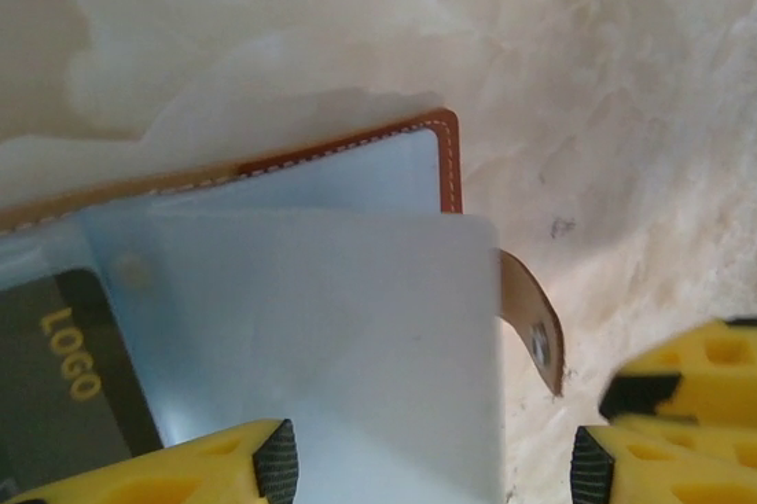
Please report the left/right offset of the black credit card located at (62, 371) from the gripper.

Left by 2.2 inches.

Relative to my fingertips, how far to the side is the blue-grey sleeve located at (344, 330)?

Left by 1.0 inches.

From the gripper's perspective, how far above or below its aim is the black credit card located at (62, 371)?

Up by 0.8 inches.

